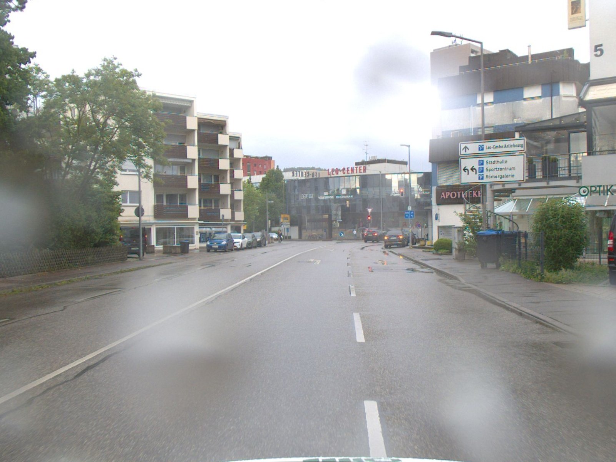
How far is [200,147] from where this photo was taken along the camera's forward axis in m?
73.1

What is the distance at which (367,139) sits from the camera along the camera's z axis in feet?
78.7

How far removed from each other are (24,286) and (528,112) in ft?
148

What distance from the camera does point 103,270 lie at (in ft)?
90.9

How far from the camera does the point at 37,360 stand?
7587 millimetres

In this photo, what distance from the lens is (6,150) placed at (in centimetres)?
2254

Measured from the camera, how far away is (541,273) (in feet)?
57.5

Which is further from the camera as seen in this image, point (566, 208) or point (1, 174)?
point (1, 174)

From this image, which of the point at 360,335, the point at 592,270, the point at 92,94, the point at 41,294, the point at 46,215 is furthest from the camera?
the point at 92,94

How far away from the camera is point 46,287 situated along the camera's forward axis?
793 inches

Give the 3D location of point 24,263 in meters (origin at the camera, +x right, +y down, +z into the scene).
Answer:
(-10.37, 1.14, 22.96)

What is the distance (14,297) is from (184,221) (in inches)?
1711

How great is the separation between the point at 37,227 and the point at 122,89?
678cm

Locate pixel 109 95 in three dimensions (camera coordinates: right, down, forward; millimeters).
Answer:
(-8472, -5513, 26720)

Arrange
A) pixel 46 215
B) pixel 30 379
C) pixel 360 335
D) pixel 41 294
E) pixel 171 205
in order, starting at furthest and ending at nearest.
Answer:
1. pixel 171 205
2. pixel 46 215
3. pixel 41 294
4. pixel 360 335
5. pixel 30 379

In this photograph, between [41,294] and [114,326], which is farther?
[41,294]

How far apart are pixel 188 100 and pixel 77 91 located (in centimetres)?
3521

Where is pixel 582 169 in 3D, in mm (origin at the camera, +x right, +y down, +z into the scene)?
(11731, -2484, 26337)

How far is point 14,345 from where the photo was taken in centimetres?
877

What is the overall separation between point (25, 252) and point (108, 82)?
7977 millimetres

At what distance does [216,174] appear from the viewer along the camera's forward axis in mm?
74484

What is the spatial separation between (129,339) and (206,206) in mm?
65868

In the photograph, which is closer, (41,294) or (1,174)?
(41,294)
